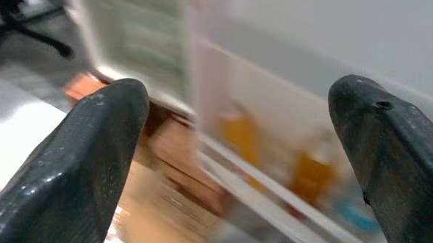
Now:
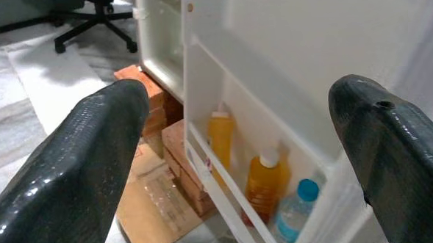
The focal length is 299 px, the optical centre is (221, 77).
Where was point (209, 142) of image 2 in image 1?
[230, 147]
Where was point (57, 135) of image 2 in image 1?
on the gripper
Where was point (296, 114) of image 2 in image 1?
hidden
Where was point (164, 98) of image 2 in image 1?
hidden
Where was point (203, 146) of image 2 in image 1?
[226, 154]
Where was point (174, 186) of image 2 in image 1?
[181, 195]
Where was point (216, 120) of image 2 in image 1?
[231, 121]
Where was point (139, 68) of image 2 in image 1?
[92, 77]
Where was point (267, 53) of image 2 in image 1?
[304, 40]
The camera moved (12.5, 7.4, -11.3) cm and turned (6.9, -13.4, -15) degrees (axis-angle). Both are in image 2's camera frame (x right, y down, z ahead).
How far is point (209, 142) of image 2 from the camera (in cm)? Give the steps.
Same point in image 1: (230, 147)
Lens distortion: small
With the camera's turn undone = (230, 147) rotated by (-6.9, 13.4, 15) degrees = (278, 198)
Shift in x = 278 - 209 = 69 px
Pixels from centre = 278 - 221 = 57 px
Depth = (focal length * move right - pixels from centre * move ahead) / shift = (299 * 12.5 - 57 * (-11.3)) / 69 = (3737.5 - (-644.1)) / 69 = 4381.6 / 69 = 63.5 cm
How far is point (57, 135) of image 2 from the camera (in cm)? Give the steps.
Same point in image 1: it moves with the camera, so can't triangulate
Estimated depth ~ 6.4 cm
